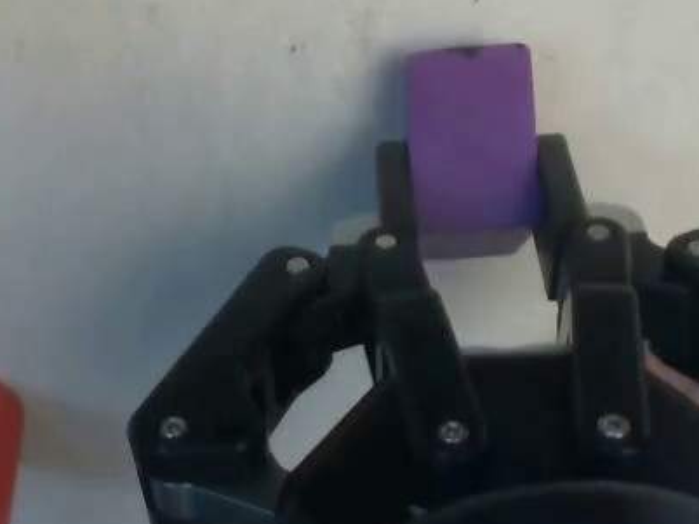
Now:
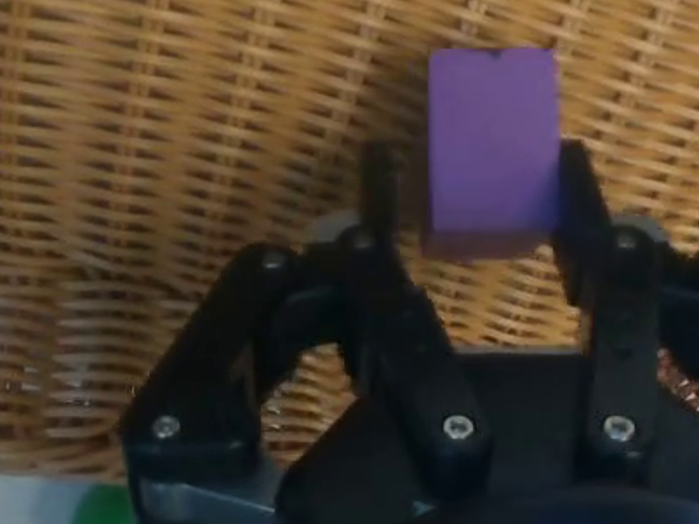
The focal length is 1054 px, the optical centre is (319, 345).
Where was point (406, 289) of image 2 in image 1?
moved
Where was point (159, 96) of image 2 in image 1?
out of view
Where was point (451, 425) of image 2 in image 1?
moved
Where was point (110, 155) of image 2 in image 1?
out of view
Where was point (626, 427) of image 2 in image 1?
moved
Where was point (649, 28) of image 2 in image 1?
out of view
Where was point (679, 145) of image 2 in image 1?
out of view
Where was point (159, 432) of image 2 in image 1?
moved
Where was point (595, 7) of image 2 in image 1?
out of view
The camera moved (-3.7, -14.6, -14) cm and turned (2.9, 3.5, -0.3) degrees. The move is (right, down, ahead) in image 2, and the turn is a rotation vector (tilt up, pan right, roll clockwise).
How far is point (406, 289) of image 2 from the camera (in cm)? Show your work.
In image 1: it moved, so can't triangulate
Depth by eye ≈ 16.7 cm
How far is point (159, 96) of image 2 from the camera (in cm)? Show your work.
In image 1: out of view, so can't triangulate
Depth by eye ≈ 26.6 cm
